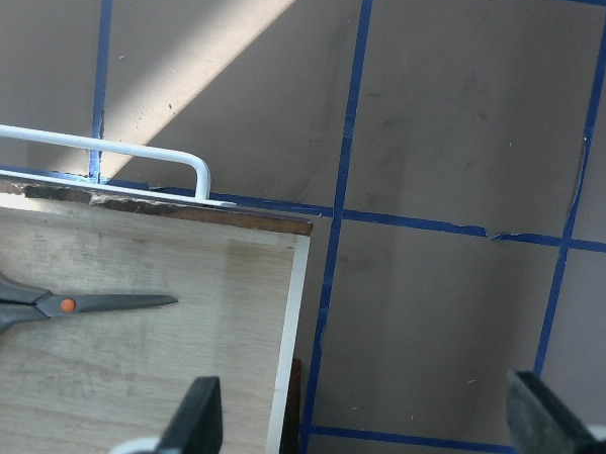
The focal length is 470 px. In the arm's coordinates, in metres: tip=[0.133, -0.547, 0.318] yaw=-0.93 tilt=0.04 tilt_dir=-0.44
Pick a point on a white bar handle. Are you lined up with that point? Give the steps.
White bar handle: at (14, 132)
Spot straight below the gripper: (330, 244)
Offset right in the image: about -0.216 m
Offset up in the image: about 0.103 m
Image right, in the arm's axes = (cos(yaw), sin(yaw)) = (cos(-0.93), sin(-0.93)) = (0.598, -0.802)
Image up, in the arm's axes = (-sin(yaw), cos(yaw)) = (0.802, 0.598)
Move = offset right * image right + offset up * image up = -0.216 * (0.598, -0.802) + 0.103 * (0.802, 0.598) = (-0.047, 0.235) m
New position = tip + move = (0.133, -0.547) + (-0.047, 0.235) = (0.086, -0.312) m
Distance to move = sqrt((-0.047)^2 + 0.235^2) = 0.240 m
Lined up (within 0.02 m)? 0.240 >= 0.02, so no
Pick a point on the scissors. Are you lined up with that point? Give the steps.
Scissors: at (23, 302)
Spot straight below the gripper: (330, 244)
Offset right in the image: about -0.232 m
Offset up in the image: about -0.019 m
Image right, in the arm's axes = (cos(yaw), sin(yaw)) = (cos(-0.93), sin(-0.93)) = (0.598, -0.802)
Image up, in the arm's axes = (-sin(yaw), cos(yaw)) = (0.802, 0.598)
Move = offset right * image right + offset up * image up = -0.232 * (0.598, -0.802) + (-0.019) * (0.802, 0.598) = (-0.154, 0.175) m
New position = tip + move = (0.133, -0.547) + (-0.154, 0.175) = (-0.021, -0.372) m
Distance to move = sqrt((-0.154)^2 + 0.175^2) = 0.233 m
Lined up (within 0.02 m)? 0.233 >= 0.02, so no
